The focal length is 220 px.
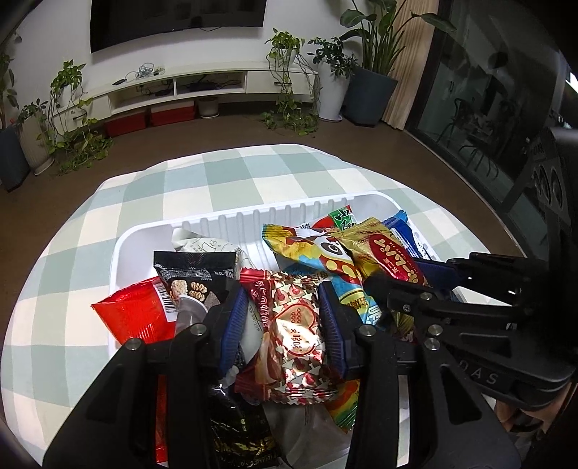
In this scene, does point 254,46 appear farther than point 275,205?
Yes

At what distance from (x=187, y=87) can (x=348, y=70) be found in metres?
1.199

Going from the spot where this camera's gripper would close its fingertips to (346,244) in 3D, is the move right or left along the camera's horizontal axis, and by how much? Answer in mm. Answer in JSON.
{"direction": "right", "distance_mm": 43}

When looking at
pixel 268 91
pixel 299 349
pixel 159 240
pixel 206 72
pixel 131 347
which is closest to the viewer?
pixel 131 347

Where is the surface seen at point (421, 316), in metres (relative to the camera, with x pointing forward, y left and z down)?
(0.088, -0.068, 0.042)

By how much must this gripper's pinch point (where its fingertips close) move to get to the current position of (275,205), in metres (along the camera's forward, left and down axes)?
(0.060, 0.005, -0.058)

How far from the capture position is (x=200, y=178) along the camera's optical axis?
25.3cm

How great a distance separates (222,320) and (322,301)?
47 mm

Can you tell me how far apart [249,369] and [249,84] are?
158.6 cm

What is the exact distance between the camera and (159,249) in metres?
0.170

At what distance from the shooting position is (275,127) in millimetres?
1433

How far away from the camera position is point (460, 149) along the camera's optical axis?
1.650 metres

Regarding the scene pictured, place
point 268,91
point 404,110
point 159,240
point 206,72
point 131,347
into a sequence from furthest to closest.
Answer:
point 404,110 > point 268,91 > point 206,72 > point 159,240 > point 131,347

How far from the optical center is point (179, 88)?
1.217 meters

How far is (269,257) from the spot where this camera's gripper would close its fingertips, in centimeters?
6.0

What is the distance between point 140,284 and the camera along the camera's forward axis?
0.377 feet

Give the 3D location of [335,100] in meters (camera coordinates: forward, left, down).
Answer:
(1.517, -0.419, -1.045)

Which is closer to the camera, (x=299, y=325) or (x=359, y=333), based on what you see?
(x=359, y=333)

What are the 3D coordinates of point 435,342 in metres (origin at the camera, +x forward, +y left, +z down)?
(0.061, -0.058, 0.042)

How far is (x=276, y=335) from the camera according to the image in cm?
8.9

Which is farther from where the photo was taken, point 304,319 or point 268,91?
point 268,91

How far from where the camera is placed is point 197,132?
1286mm

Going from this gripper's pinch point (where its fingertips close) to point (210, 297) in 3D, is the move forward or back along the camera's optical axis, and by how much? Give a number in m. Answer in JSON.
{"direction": "back", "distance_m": 0.019}

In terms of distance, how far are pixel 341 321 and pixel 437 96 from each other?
2714 millimetres

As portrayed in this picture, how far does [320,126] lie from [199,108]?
929mm

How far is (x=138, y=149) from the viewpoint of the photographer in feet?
3.629

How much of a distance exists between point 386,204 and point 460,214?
1424mm
